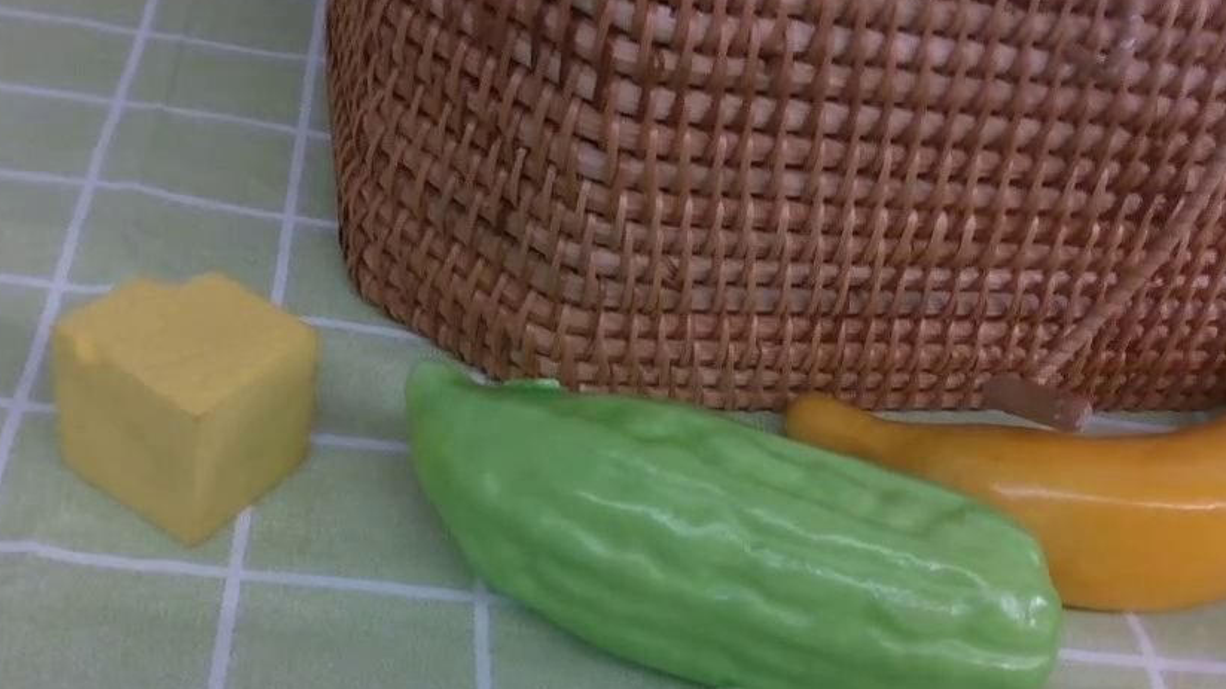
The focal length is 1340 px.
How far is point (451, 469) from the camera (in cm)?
24.7
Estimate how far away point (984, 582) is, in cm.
23.7
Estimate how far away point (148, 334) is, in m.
0.243
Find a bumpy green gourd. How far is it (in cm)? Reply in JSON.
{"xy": [769, 569], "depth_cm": 23.0}
